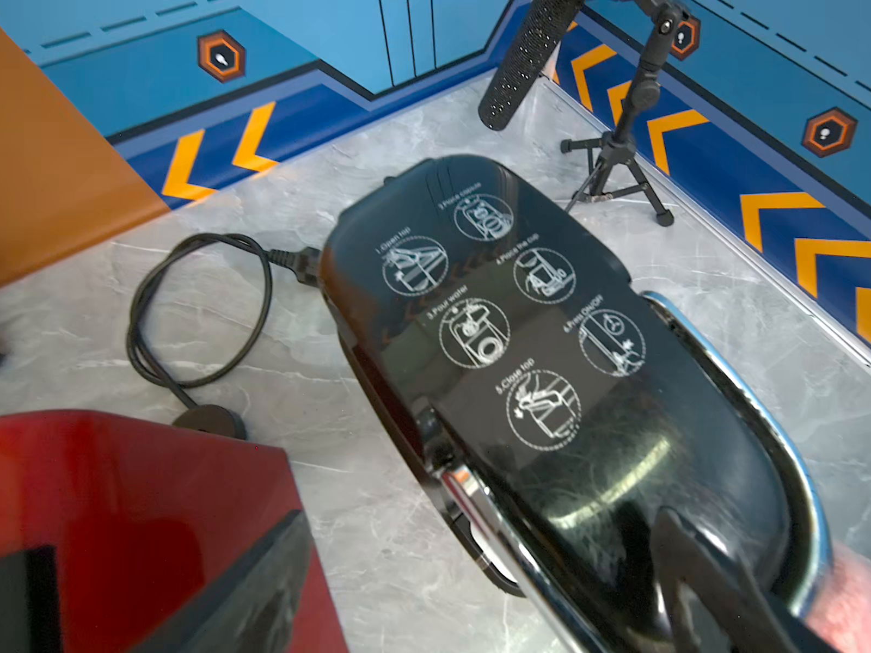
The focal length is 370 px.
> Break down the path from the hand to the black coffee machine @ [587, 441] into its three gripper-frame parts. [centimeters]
right 3.1 / up 0.8 / forward 2.1
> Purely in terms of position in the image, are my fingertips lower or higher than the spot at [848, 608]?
Higher.
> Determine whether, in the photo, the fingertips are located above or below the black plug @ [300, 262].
Below.
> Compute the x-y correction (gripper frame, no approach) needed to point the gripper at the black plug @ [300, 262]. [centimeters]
left 18.5 / down 3.0
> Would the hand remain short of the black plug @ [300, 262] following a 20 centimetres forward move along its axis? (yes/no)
Yes.
